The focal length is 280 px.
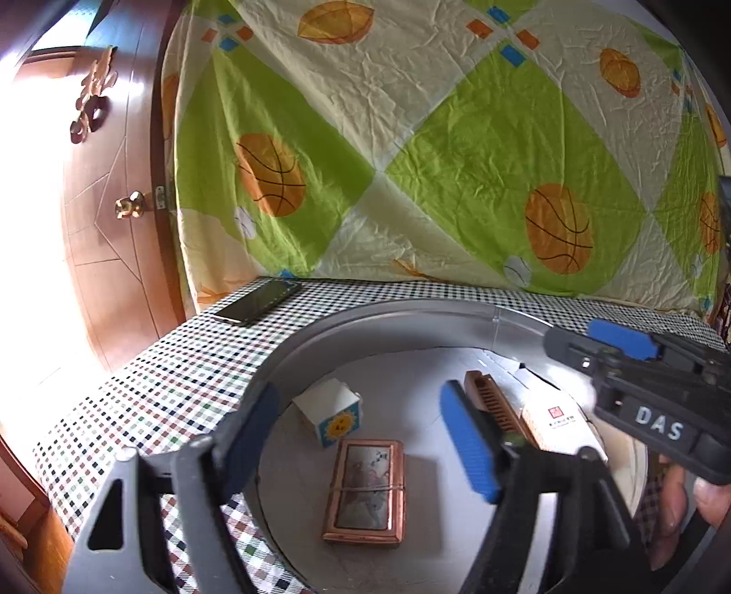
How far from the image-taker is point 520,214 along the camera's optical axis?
37.9cm

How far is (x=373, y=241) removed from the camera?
47.1 cm

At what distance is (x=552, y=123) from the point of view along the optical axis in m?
0.29

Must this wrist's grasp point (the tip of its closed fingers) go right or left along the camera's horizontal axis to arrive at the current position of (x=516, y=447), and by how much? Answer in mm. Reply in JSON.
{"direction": "right", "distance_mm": 46}

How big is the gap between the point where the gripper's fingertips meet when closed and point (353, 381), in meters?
0.12

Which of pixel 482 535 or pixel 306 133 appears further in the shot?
pixel 306 133

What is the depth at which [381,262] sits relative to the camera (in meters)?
0.49

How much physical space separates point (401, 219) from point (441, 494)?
0.41 m

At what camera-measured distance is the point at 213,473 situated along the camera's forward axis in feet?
0.20

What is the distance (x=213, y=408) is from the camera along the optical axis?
221 mm

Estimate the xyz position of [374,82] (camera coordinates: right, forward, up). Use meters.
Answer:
(0.028, 0.332, 0.366)

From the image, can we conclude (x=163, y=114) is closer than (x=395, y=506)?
No

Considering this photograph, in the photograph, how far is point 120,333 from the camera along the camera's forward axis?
2.254 ft

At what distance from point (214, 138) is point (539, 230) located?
624mm

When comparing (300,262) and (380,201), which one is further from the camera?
(300,262)

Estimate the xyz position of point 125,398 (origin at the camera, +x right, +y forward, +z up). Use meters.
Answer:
(-0.252, 0.215, -0.094)

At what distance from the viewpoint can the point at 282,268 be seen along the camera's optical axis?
1.682 feet

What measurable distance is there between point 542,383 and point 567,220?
0.32 m

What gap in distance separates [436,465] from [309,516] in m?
0.09

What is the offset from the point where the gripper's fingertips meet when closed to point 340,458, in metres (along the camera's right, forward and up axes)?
(-0.011, 0.026, -0.056)

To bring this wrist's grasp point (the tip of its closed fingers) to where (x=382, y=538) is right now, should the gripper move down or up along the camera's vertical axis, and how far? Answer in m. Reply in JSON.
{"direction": "down", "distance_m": 0.079}

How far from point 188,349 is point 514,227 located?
0.52 metres

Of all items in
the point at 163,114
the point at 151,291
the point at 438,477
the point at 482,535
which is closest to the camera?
the point at 482,535

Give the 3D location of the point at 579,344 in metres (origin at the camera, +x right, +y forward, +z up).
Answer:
(0.120, 0.115, -0.017)

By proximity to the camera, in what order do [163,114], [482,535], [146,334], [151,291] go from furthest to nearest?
1. [146,334]
2. [151,291]
3. [163,114]
4. [482,535]

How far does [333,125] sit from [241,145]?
169 millimetres

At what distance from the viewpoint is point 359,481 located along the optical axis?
140 millimetres
